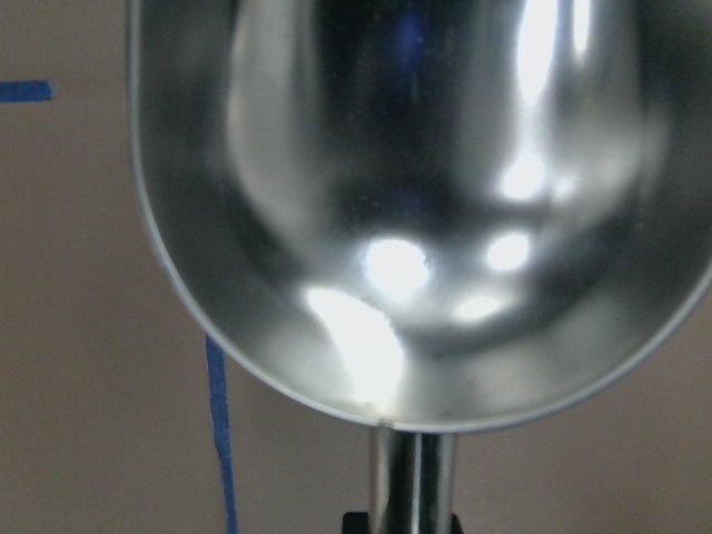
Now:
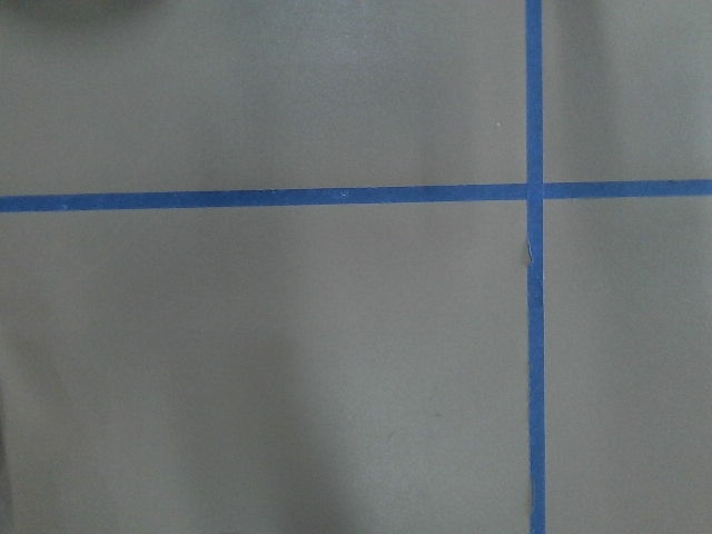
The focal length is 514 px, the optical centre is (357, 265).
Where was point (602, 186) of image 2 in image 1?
out of view
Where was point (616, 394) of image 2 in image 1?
out of view
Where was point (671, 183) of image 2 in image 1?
out of view
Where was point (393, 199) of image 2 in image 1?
out of view
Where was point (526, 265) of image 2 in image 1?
out of view
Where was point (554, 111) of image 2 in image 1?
out of view
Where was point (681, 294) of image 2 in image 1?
out of view
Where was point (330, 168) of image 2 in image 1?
out of view
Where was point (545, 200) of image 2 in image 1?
out of view
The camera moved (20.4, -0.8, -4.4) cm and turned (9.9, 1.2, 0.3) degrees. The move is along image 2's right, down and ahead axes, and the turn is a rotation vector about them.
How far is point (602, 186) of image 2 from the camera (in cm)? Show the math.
Same point in image 1: out of view, so can't triangulate
Depth ≈ 32.2 cm
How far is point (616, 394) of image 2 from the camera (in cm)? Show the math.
Same point in image 1: out of view, so can't triangulate
Depth ≈ 32.8 cm
